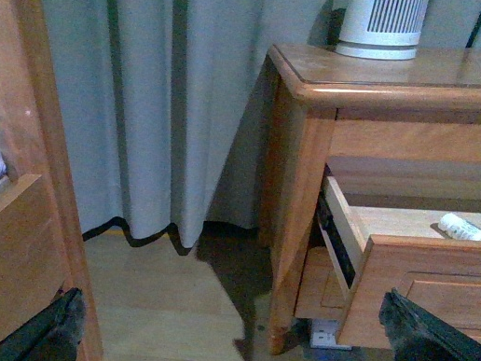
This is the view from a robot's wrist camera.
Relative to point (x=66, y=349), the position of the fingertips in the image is higher.
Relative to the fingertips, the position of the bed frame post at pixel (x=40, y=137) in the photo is higher.
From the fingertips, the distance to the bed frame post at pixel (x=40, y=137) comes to 0.391 m.
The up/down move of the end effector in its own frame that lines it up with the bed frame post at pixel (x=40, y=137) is 0.054 m down.
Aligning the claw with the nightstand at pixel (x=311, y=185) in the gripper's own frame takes 0.149 m right and 0.139 m down.
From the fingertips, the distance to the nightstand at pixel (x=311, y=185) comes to 0.446 m.
